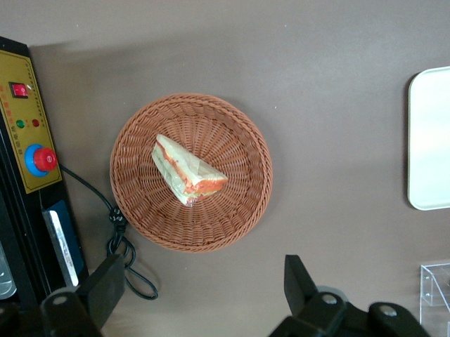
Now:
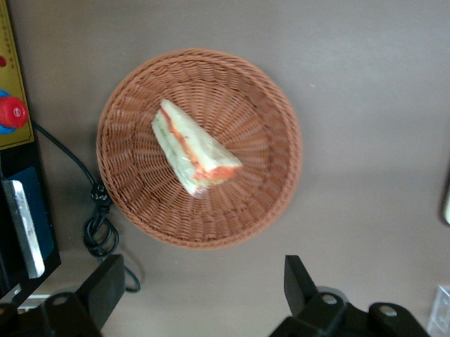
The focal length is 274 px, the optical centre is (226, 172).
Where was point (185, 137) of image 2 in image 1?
[176, 161]
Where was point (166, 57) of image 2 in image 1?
[156, 103]
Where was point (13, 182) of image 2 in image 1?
[50, 212]
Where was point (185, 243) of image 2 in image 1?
[188, 248]
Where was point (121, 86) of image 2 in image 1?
[125, 129]
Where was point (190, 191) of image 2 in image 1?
[184, 202]
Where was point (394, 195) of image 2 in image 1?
[361, 187]
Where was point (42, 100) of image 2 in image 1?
[66, 147]
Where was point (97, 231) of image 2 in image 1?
[117, 248]
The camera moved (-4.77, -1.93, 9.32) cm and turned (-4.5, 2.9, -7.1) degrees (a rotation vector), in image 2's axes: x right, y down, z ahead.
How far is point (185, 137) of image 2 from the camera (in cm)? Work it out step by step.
Same point in image 1: (176, 161)
Lens distortion: small
Corrected for the turn = (176, 161) rotated by (4.5, -2.9, 7.1) degrees = (164, 132)
Shift in x = 164 − 185 = -21 px
Pixels from centre = 164 − 226 = -62 px
Depth = (focal length × move right − pixels from centre × move ahead) / shift = (274 × (-4.77) − (-62) × 9.32) / (-21) = (-1306.98 − (-577.84)) / (-21) = -729.14 / (-21) = 34.7 cm
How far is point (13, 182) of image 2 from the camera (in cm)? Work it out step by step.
Same point in image 1: (50, 212)
Lens distortion: small
Corrected for the turn = (50, 212) rotated by (4.5, -2.9, 7.1) degrees = (28, 168)
Shift in x = 28 − 13 = 15 px
Pixels from centre = 28 − 226 = -198 px
Depth = (focal length × move right − pixels from centre × move ahead) / shift = (274 × (-4.77) − (-198) × 9.32) / 15 = (-1306.98 − (-1845.36)) / 15 = 538.38 / 15 = 35.9 cm
